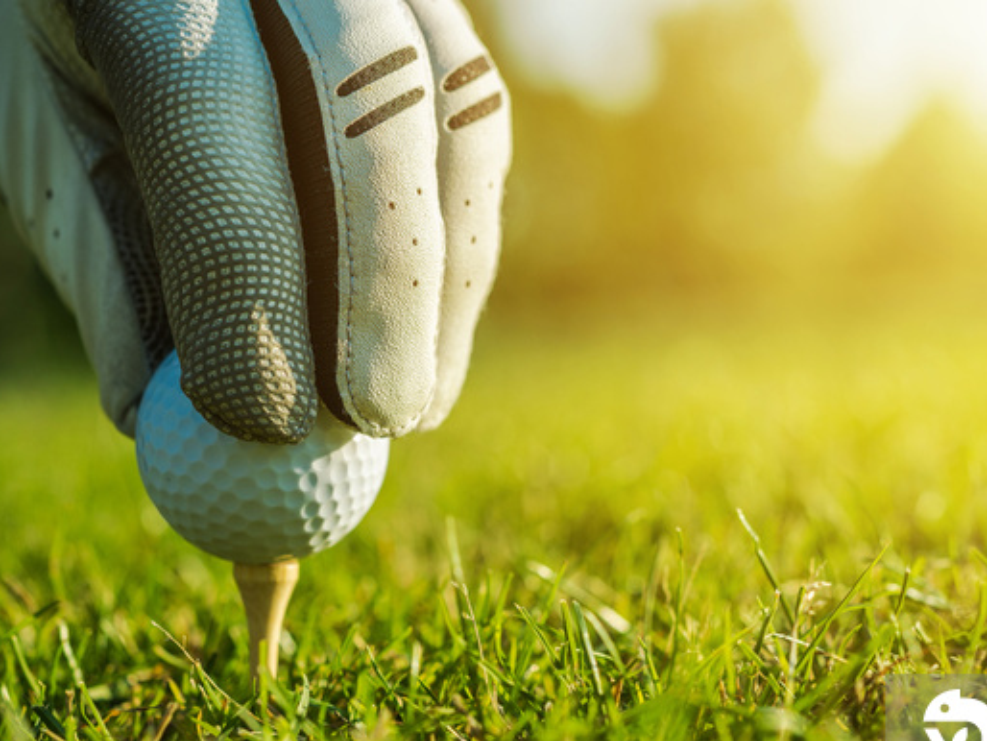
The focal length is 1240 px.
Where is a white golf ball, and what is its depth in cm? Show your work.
Pixel: (252, 478)
Endpoints: (137, 448), (367, 509)
Apparent size = √((367 − 137)² + (509 − 448)²) = 238 px
True size ≈ 4.0 cm
Distance = focal length × true size / apparent size = 1240 × 4.0 / 238 = 20.8 cm
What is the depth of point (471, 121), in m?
0.216
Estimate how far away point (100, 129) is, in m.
0.235
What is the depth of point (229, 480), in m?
0.205
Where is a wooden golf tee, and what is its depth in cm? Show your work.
Pixel: (265, 605)
Endpoints: (258, 676), (267, 565)
Apparent size = √((267 − 258)² + (676 − 565)²) = 111 px
True size ≈ 2.0 cm
Distance = focal length × true size / apparent size = 1240 × 2.0 / 111 = 22.3 cm
